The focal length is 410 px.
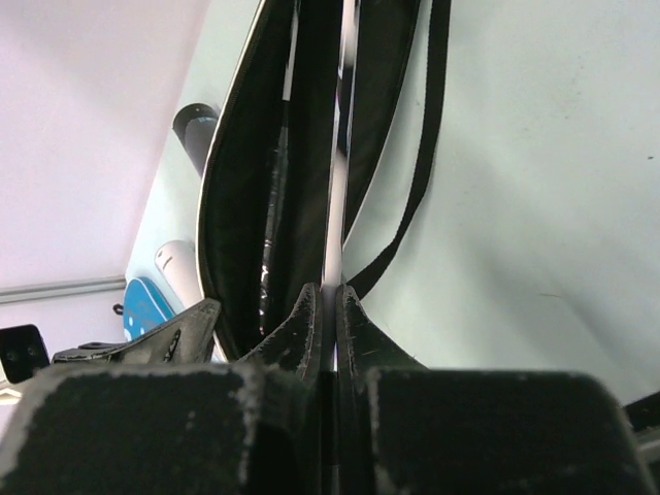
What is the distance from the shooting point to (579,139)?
0.27 metres

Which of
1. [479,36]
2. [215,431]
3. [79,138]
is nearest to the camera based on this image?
[215,431]

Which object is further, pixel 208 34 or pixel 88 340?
pixel 88 340

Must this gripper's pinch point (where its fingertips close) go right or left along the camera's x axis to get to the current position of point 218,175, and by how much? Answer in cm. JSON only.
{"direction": "left", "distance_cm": 7.8}

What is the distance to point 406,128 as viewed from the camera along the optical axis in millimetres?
359

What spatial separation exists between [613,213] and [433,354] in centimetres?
18.0

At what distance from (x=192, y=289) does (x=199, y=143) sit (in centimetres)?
21.8

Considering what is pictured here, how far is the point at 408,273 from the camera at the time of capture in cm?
37.1

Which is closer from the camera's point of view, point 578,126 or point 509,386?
point 509,386

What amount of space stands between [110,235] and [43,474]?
39.88 inches

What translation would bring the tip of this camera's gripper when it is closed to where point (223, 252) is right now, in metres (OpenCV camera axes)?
(-0.078, -0.011, 0.145)

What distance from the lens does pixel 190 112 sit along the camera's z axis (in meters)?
0.56

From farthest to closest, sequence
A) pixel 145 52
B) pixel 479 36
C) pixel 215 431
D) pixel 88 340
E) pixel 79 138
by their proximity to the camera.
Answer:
pixel 88 340 > pixel 79 138 > pixel 145 52 > pixel 479 36 > pixel 215 431

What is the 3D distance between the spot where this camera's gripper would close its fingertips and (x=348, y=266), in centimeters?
27.8

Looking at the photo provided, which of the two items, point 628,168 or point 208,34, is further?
point 208,34

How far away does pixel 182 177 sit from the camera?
2.408ft

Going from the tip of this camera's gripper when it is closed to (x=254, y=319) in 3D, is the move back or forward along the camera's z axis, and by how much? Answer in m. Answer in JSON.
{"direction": "forward", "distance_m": 0.172}

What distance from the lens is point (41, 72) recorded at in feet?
1.94

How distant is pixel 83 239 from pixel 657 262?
997 mm

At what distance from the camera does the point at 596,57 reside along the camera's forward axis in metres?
0.26

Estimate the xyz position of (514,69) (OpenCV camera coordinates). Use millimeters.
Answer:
(136, -130, 295)

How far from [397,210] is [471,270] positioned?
0.09 m

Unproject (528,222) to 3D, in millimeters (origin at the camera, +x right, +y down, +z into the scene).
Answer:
(146, -16, 294)

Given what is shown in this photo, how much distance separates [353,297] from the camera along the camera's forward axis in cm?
12.8

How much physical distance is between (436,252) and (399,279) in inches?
1.95

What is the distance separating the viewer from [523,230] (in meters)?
0.30

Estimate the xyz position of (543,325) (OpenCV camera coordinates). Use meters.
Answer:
(0.156, 0.060, 0.289)
